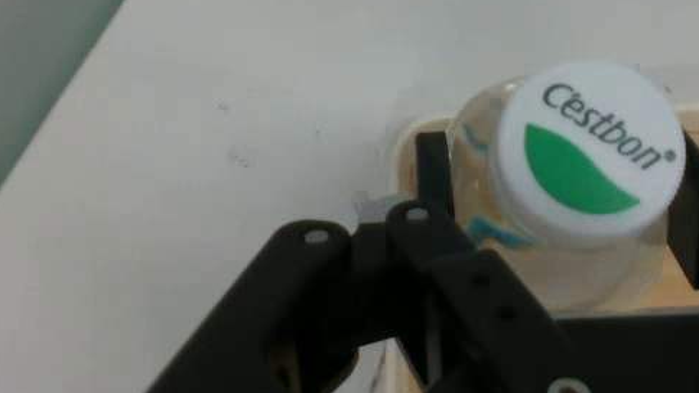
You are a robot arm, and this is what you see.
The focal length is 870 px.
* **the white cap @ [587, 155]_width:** 1.4 inches
